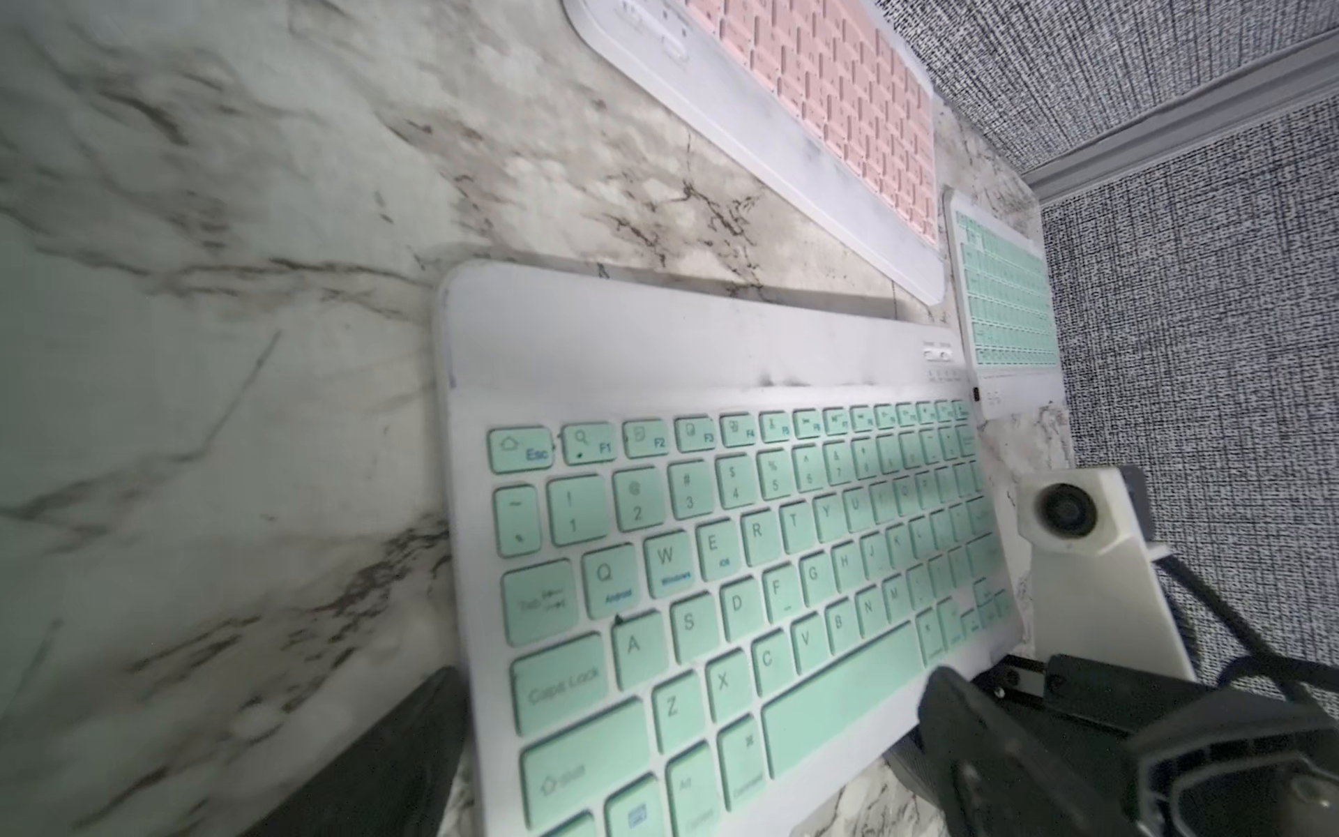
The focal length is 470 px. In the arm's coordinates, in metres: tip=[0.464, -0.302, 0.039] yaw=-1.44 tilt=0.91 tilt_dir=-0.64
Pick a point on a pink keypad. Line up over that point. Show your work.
Pink keypad: pixel (811, 47)
Going straight down, the gripper lands at: (637, 669)
Gap right in the picture ≈ 0.094 m
Gap up in the picture ≈ 0.217 m
Picture right, in the arm's axes = (cos(yaw), sin(yaw)) = (cos(-1.44), sin(-1.44)) = (0.130, -0.991)
Picture up, in the arm's axes = (-sin(yaw), cos(yaw)) = (0.991, 0.130)
Move = gap right × picture right + gap up × picture up = 0.094 × (0.130, -0.991) + 0.217 × (0.991, 0.130) = (0.227, -0.065) m
Target = tip + move = (0.464, -0.302) + (0.227, -0.065) = (0.691, -0.367) m
Length of the move = √(0.227² + (-0.065)²) = 0.236 m
Lined up before the move (within 0.02 m)? 0.236 ≥ 0.02, so no
